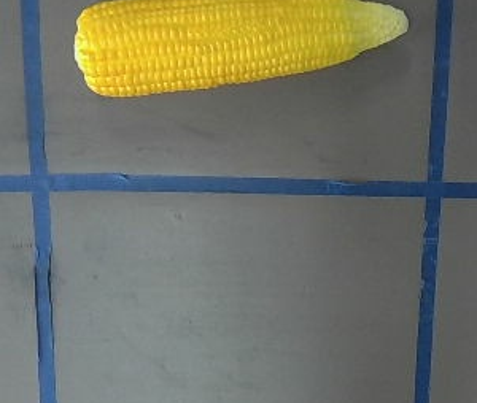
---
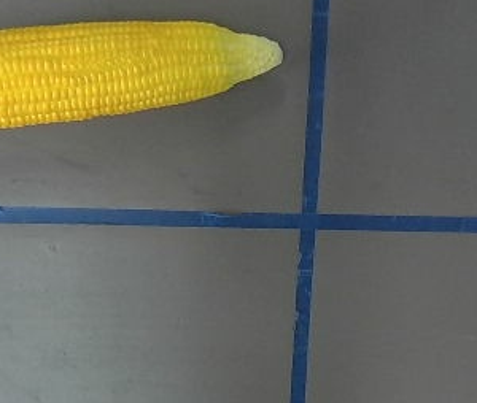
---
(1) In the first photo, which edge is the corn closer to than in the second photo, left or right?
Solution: right
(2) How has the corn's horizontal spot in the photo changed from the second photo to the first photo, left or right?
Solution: right
